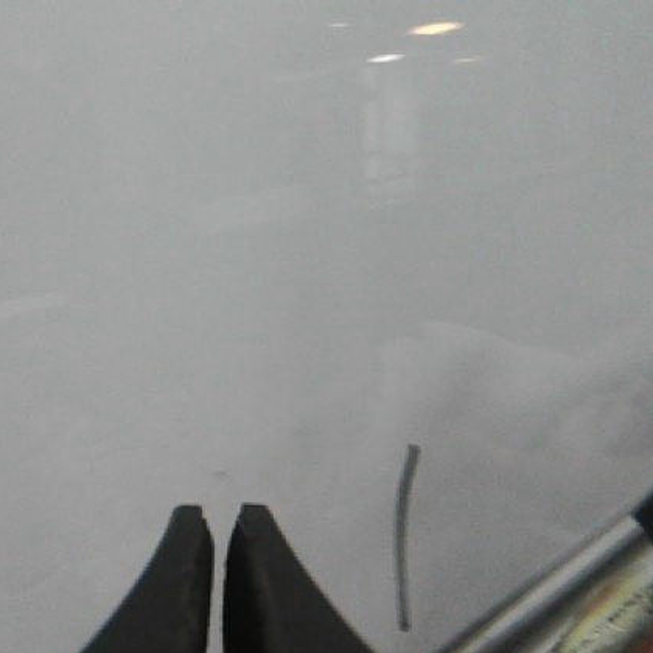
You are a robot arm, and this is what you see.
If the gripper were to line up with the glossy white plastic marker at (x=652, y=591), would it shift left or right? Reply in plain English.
Horizontally, the glossy white plastic marker at (x=652, y=591) is offset from the gripper to the right.
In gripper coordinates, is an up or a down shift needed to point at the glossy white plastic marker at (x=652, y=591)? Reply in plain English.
To aim directly at the glossy white plastic marker at (x=652, y=591), the end effector must shift, in its own frame, down.
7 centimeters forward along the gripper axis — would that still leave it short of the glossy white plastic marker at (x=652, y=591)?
yes
